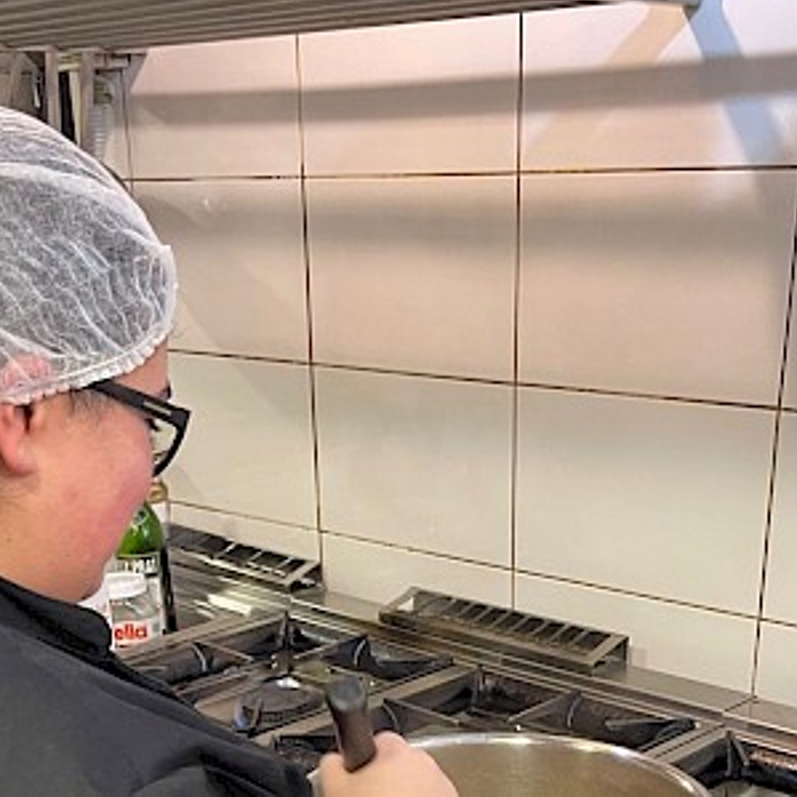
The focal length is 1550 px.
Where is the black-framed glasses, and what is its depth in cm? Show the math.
Pixel: (155, 419)
Edges: (110, 379), (179, 446)
Size in the image = sqrt((179 - 110)^2 + (446 - 379)^2) = 96 px
True size ≈ 6.2 cm
Distance = focal length * true size / size in the image = 1550 * 6.2 / 96 = 100.1 cm
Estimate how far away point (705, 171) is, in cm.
135.8
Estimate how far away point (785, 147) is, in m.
1.310
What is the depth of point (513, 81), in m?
1.459
